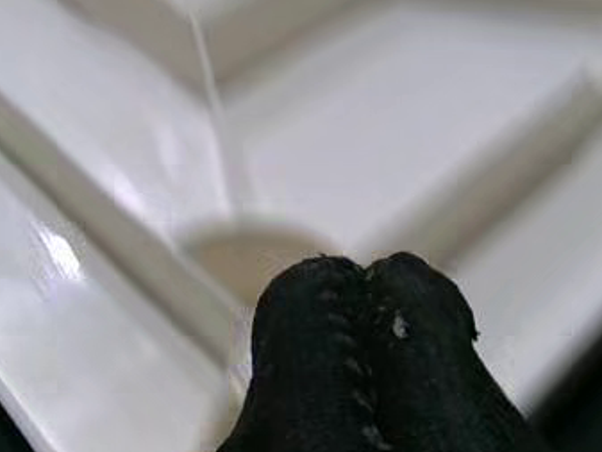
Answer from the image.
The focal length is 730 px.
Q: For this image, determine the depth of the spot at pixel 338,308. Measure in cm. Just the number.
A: 7.9
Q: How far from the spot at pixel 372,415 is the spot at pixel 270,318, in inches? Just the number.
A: 0.8
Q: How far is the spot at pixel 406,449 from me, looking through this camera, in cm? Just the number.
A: 6.1
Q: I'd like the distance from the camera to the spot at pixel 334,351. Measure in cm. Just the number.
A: 7.1
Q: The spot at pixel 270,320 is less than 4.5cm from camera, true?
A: Nope
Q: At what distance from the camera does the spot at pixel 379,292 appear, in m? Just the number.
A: 0.081
